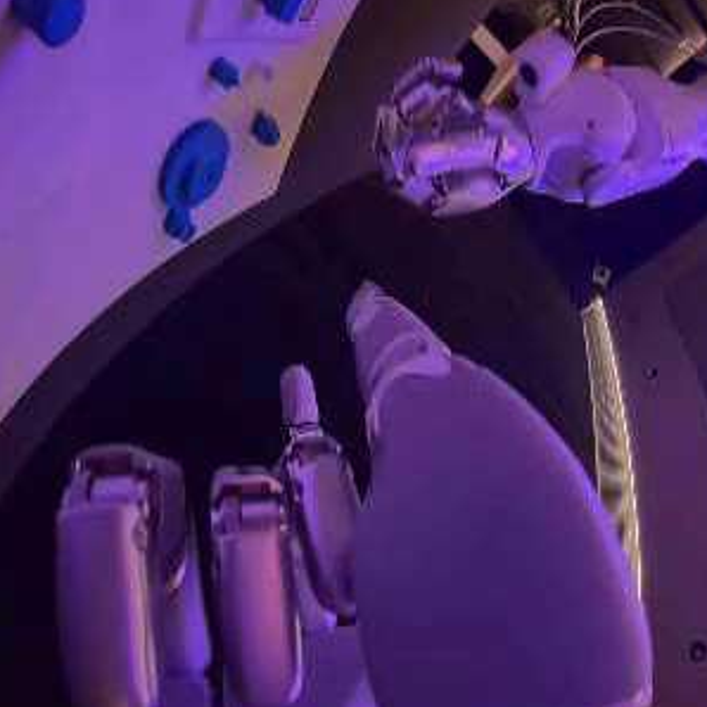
Prompt: If I'm looking through this camera, how far away is the spot at x=136, y=321 in m? Roughly is fine.
Response: Around 0.29 m.

Prompt: How far back from the lens is the spot at x=622, y=478 in m? Roughly is fine.
Response: Around 1.15 m.

Prompt: Tell me the distance from the camera to the spot at x=402, y=281. [m] Roughly is fine.
Response: Around 1.10 m.

Prompt: Relative to the spot at x=167, y=129, how far back does the spot at x=516, y=250 sit in m? Roughly is fine.
Response: Around 1.62 m.

